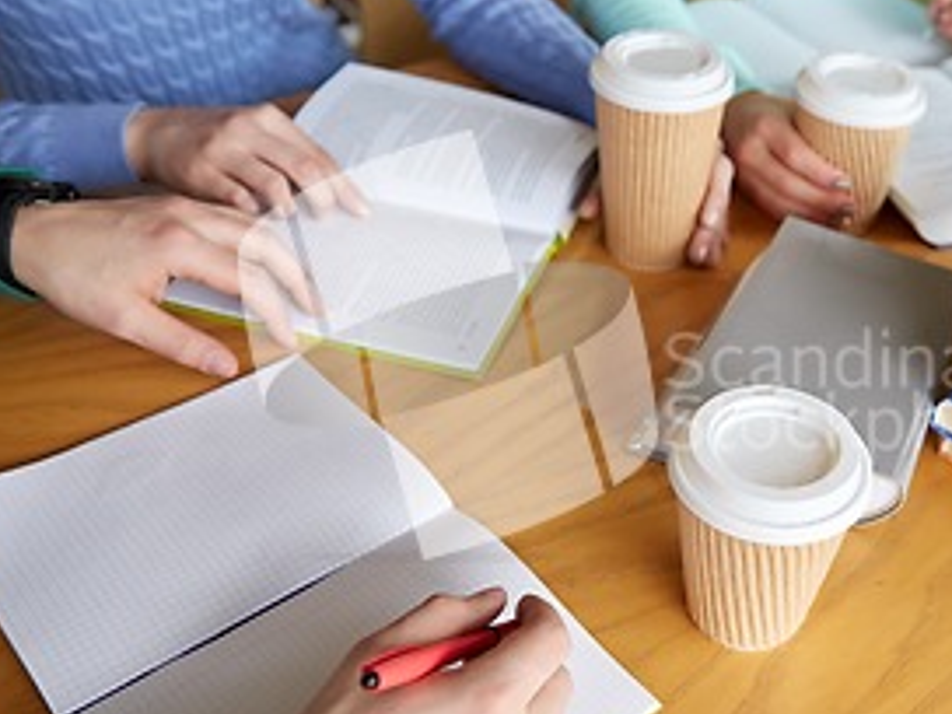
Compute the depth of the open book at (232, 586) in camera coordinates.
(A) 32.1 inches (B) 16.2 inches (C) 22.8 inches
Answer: (C) 22.8 inches
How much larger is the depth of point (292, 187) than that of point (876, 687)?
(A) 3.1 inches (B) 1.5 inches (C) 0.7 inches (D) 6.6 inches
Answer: (D) 6.6 inches
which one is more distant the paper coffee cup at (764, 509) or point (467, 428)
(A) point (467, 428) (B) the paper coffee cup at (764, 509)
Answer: (A) point (467, 428)
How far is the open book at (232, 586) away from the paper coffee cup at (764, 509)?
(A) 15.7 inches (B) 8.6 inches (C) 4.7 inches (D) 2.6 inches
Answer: (B) 8.6 inches
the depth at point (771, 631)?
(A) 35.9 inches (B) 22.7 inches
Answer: (B) 22.7 inches
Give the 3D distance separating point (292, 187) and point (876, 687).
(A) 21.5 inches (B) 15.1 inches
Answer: (B) 15.1 inches
